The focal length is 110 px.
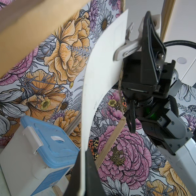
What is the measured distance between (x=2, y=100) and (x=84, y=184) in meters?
0.495

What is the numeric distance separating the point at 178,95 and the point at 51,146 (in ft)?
2.725

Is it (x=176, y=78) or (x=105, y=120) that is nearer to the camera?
(x=176, y=78)

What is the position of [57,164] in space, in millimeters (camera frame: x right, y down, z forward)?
(-132, 202, 348)

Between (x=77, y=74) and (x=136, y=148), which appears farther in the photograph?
(x=136, y=148)

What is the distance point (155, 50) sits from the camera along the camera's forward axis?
168 mm

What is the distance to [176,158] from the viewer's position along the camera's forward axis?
0.818 feet

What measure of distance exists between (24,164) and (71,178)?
40.3 cm

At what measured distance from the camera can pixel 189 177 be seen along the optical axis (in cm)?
25.3

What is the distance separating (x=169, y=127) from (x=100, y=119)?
2.115 feet

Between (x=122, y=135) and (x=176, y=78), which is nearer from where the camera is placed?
(x=176, y=78)

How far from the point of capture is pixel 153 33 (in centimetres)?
14.2

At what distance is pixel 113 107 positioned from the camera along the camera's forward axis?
0.871 metres

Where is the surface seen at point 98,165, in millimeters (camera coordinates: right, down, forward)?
(1, 266, 474)

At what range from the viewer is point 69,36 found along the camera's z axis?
1.586 feet

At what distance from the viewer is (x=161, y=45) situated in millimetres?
161

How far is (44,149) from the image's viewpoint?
1.141ft
